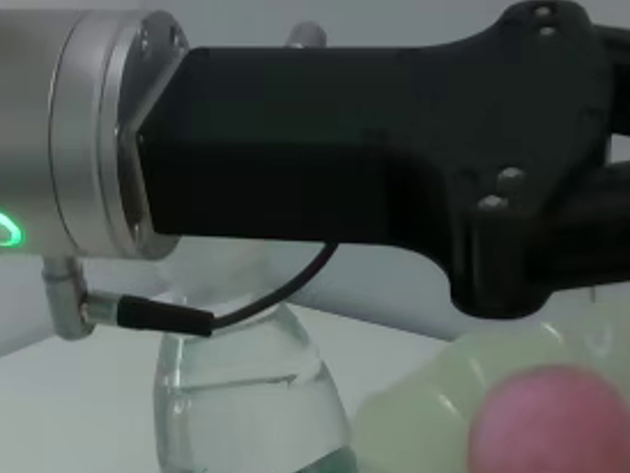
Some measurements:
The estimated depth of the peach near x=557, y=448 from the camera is 51.9 centimetres.
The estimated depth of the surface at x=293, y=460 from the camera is 40.8 centimetres.
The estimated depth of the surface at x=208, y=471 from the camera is 40.8 centimetres.
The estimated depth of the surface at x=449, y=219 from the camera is 30.2 centimetres.
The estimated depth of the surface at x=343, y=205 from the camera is 32.2 centimetres.
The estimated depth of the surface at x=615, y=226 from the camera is 29.8 centimetres.
